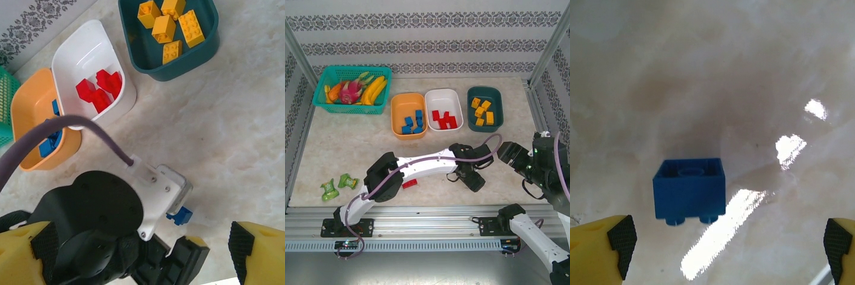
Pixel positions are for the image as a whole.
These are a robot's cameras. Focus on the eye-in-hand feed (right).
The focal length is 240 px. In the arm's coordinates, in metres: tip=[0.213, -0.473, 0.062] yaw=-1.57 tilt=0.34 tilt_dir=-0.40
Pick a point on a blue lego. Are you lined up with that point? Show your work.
Blue lego: at (689, 190)
Going straight down, the gripper lands at: (726, 212)
Gap right in the image ≈ -0.016 m
Gap up in the image ≈ 0.011 m
Image right, in the arm's axes = (cos(yaw), sin(yaw)) = (cos(-1.57), sin(-1.57)) = (0.001, -1.000)
Image up, in the arm's axes = (-sin(yaw), cos(yaw)) = (1.000, 0.001)
Move = gap right × image right + gap up × image up = -0.016 × (0.001, -1.000) + 0.011 × (1.000, 0.001) = (0.011, 0.016) m
Goal = tip + move = (0.213, -0.473) + (0.011, 0.016) = (0.224, -0.457) m
Length of the move = √(0.011² + 0.016²) = 0.019 m
Lined up (within 0.02 m)? 0.019 < 0.02, so yes
